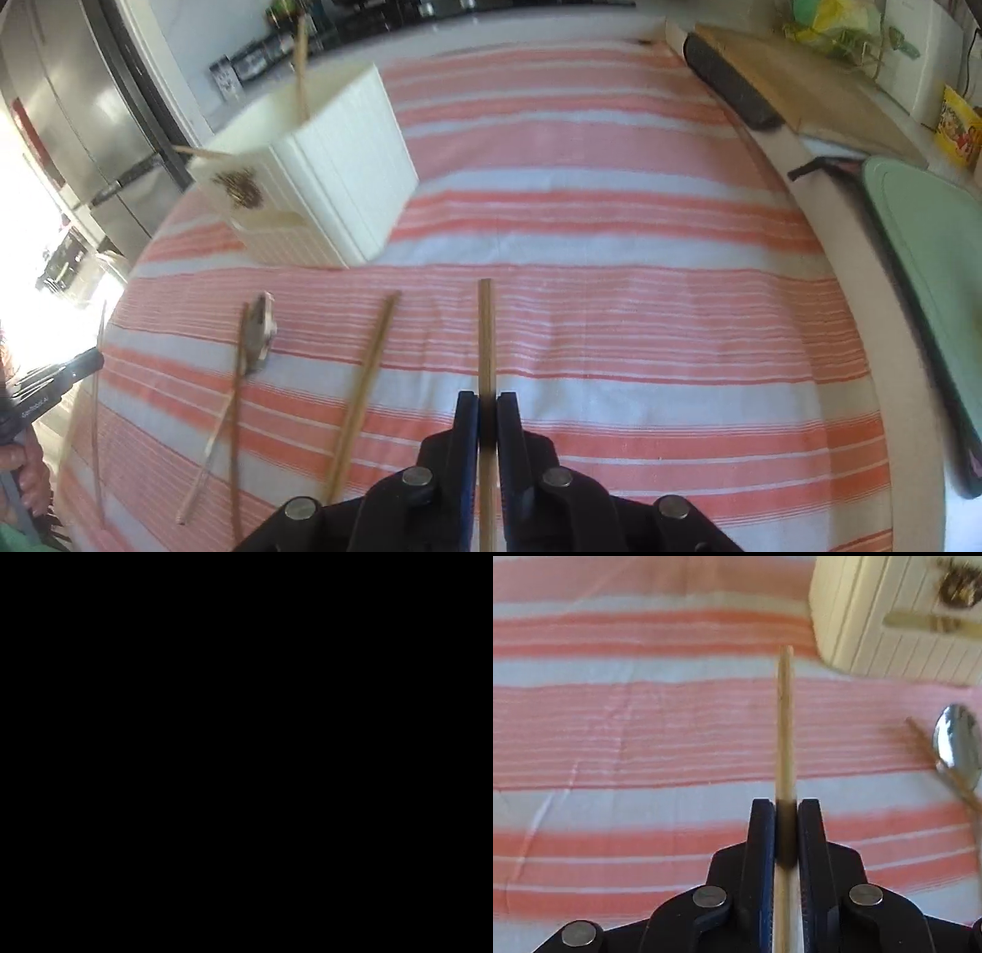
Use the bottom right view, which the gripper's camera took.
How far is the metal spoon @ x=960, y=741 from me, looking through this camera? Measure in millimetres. The camera is separated from the metal spoon @ x=960, y=741 by 261 millimetres.
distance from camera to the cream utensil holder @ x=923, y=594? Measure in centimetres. Along the camera's viewing axis, the cream utensil holder @ x=923, y=594 is 25.0 centimetres out.
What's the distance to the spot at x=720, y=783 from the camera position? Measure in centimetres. The range from the camera to the spot at x=720, y=783 is 24.9 centimetres.
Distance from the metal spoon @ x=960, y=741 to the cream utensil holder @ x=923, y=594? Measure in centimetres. The distance from the cream utensil holder @ x=923, y=594 to the metal spoon @ x=960, y=741 is 10.4 centimetres.
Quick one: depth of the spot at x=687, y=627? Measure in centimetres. The distance from the camera to the spot at x=687, y=627 is 32.8 centimetres.
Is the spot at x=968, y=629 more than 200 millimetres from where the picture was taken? Yes
